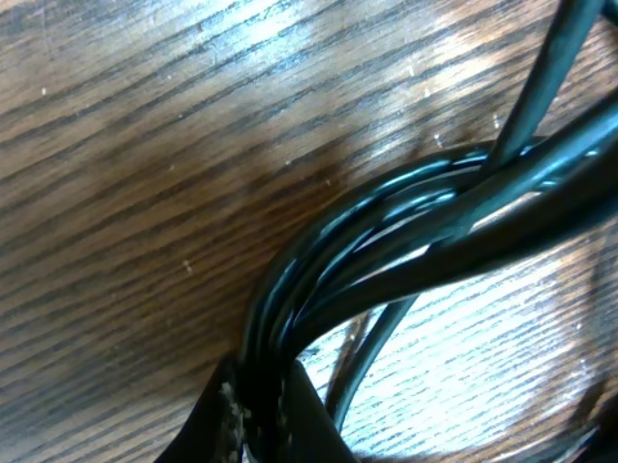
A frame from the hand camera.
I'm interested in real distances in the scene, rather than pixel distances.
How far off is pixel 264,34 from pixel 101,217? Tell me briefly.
roughly 48 millimeters

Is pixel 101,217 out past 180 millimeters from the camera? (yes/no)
no

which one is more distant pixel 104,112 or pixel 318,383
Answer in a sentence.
That's pixel 318,383.

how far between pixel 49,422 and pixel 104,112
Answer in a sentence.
It's about 72 millimeters.

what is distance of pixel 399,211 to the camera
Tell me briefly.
Somewhere near 89 millimeters.

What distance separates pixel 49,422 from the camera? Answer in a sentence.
The depth is 91 millimeters.

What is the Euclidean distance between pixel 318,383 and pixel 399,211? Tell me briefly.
Approximately 45 millimeters.

